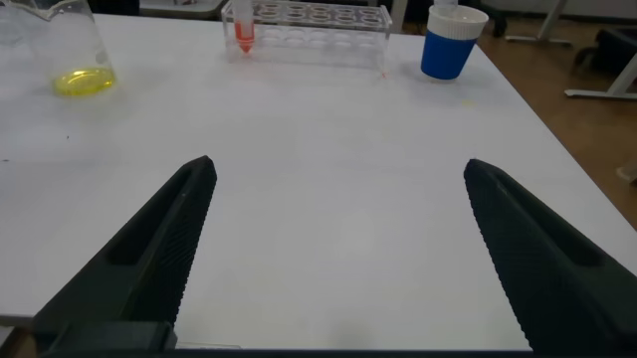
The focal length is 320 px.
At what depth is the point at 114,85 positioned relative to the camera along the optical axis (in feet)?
1.431

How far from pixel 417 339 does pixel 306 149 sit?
8.52 inches

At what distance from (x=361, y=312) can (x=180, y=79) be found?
40.0cm

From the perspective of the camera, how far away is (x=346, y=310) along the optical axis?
0.234m

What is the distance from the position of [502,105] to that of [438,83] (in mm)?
95

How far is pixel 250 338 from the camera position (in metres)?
0.216

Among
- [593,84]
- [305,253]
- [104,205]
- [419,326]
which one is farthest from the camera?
[593,84]

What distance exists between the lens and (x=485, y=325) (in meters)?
0.232

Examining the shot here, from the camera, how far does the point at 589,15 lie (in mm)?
3208

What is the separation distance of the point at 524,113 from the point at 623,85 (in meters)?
2.214

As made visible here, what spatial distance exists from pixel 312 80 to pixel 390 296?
33.6 centimetres

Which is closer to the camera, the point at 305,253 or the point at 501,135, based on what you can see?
the point at 305,253

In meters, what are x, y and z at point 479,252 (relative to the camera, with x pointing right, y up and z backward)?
(0.140, -0.060, -0.276)

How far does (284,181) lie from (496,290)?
206mm

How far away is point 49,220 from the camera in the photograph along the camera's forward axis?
27.3 cm

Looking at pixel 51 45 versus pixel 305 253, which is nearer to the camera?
pixel 305 253

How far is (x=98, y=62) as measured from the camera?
401 mm

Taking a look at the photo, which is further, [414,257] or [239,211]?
[239,211]

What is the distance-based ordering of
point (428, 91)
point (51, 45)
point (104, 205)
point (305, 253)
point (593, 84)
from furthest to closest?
point (593, 84), point (428, 91), point (51, 45), point (104, 205), point (305, 253)

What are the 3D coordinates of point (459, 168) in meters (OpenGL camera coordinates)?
(0.157, 0.015, -0.352)

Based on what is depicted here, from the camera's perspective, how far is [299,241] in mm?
274

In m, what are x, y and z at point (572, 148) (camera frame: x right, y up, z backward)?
(1.306, 0.172, -1.624)

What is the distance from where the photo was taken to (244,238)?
0.273 metres
